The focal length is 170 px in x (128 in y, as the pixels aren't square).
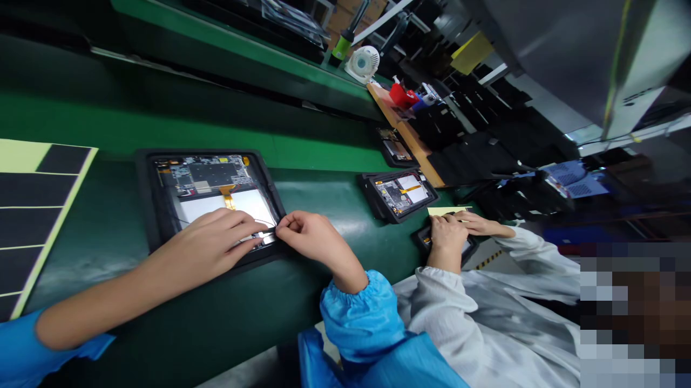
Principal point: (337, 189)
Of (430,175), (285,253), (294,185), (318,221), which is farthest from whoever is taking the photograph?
(430,175)

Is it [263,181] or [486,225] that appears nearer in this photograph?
[263,181]

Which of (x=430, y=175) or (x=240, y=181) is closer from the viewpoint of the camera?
(x=240, y=181)

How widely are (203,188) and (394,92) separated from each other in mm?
981

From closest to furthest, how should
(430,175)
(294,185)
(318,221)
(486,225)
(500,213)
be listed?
(318,221) < (294,185) < (486,225) < (430,175) < (500,213)

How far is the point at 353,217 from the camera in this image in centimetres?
37.5

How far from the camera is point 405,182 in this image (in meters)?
0.469

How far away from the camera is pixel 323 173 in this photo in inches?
15.53

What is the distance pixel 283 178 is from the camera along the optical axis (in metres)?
0.336

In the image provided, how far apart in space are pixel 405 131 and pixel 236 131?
1.973ft

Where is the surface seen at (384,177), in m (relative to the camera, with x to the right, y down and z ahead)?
(0.123, -0.043, 0.437)

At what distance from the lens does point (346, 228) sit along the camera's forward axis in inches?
13.84

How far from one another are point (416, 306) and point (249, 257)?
0.345m

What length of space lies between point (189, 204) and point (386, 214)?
1.176 ft

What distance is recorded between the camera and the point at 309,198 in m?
0.342

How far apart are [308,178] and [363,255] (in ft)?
0.795

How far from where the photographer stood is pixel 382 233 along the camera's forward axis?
398mm

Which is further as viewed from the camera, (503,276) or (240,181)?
(503,276)

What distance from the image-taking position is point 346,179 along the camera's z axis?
16.46 inches

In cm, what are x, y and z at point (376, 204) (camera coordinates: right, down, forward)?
(9.3, 4.4, 39.8)

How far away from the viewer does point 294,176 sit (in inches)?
13.81

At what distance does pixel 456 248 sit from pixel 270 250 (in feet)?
1.355

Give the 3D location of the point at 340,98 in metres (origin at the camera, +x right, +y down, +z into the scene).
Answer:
(0.013, -0.595, 0.818)
